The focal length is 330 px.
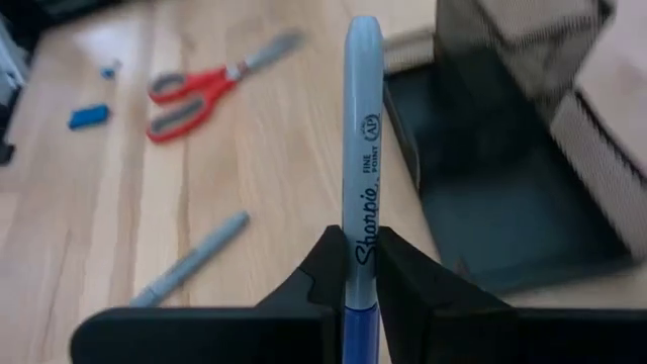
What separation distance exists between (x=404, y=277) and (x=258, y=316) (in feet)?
0.14

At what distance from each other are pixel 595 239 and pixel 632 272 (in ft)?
0.08

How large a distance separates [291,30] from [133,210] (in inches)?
9.55

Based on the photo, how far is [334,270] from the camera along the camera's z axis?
0.07 metres

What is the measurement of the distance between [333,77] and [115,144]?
9.08 inches

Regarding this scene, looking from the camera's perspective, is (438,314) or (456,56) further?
(456,56)

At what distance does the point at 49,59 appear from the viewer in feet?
1.43

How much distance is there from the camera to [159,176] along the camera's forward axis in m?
0.30

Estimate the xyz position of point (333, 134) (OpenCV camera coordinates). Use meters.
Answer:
(0.007, -0.041, 0.279)

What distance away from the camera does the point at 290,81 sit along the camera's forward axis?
321 millimetres

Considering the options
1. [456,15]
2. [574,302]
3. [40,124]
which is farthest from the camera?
[40,124]

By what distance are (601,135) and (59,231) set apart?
419 millimetres

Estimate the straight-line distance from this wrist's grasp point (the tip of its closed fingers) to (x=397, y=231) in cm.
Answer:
12.7

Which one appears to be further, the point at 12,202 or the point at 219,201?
the point at 12,202

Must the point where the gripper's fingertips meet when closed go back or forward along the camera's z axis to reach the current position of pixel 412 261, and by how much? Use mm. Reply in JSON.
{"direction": "back", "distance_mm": 32}

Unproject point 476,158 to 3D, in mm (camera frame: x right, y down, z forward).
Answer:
(111, -19, 238)

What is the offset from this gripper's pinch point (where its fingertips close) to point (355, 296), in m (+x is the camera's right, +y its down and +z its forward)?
(-0.001, 0.016, -0.011)

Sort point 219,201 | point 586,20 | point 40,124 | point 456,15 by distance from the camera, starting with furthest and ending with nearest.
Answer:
point 40,124 > point 219,201 > point 456,15 > point 586,20

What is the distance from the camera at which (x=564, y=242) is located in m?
0.20

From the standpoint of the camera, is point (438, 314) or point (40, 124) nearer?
point (438, 314)

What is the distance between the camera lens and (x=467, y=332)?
0.151ft

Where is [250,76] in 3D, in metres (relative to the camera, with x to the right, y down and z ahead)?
(-0.078, -0.111, 0.336)

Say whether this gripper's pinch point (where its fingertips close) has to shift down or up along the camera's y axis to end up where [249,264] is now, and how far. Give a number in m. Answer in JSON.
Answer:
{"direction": "down", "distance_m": 0.041}

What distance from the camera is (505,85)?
0.21 m

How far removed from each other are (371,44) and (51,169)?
385 millimetres

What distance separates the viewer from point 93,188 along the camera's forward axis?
308 mm

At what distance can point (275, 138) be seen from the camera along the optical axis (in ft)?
0.95
